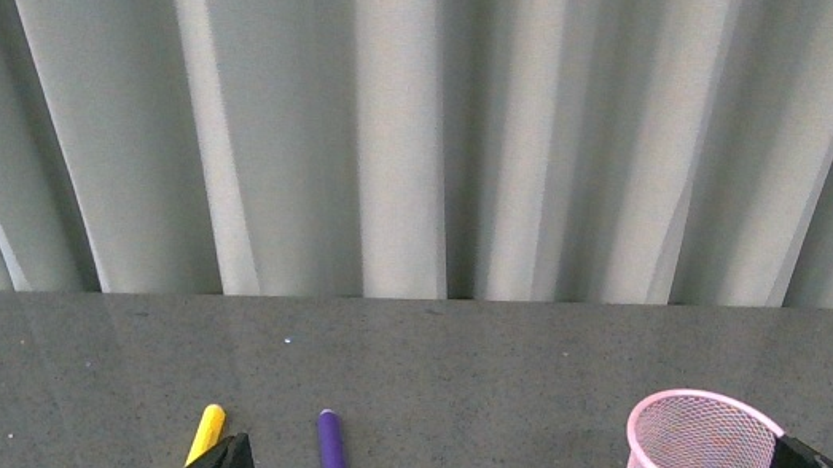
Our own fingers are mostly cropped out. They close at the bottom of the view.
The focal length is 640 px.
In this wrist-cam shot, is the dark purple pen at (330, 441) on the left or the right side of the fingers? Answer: left
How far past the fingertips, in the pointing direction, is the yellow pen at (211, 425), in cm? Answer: 28.8 centimetres
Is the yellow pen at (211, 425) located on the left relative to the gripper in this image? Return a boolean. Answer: true
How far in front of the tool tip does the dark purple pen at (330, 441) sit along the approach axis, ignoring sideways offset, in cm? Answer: 27.4 centimetres
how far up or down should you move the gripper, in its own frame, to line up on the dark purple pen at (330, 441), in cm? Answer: down 22.7 centimetres
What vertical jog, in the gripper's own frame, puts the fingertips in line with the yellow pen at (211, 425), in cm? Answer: down 22.4 centimetres
